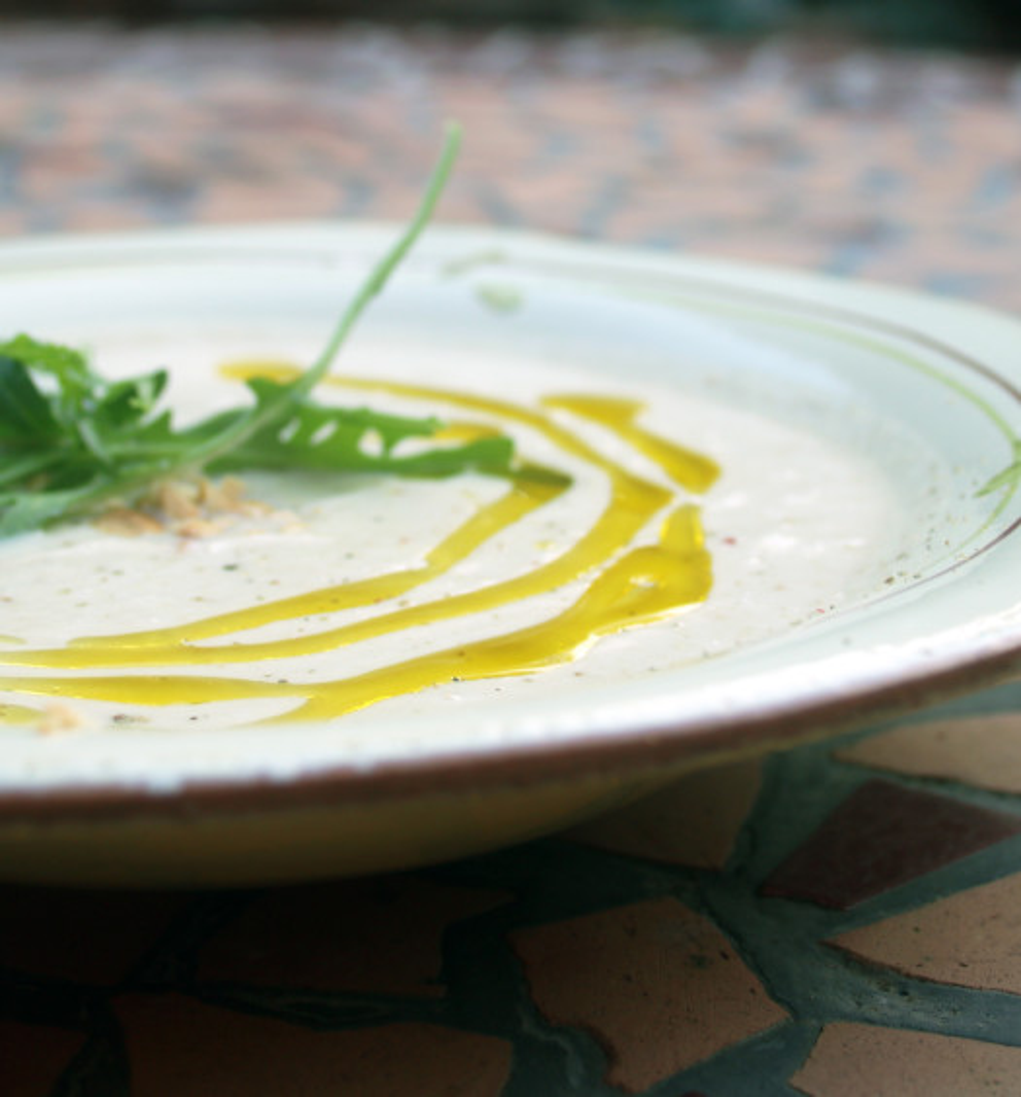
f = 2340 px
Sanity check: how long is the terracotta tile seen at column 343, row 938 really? 1.8 in.
